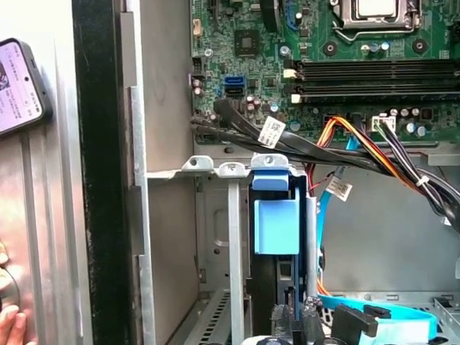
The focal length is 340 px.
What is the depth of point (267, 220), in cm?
16.2
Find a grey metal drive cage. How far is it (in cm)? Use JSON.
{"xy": [214, 234], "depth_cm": 32.1}
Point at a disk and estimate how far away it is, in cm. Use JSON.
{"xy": [276, 222], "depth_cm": 16.2}
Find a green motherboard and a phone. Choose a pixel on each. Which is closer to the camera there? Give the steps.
Green motherboard: pixel (360, 72), depth ≈ 28.1 cm
Phone: pixel (18, 84), depth ≈ 31.0 cm
Depths: 28.1 < 31.0
Closer to the camera: green motherboard
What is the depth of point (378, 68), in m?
0.281
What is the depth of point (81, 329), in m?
0.343
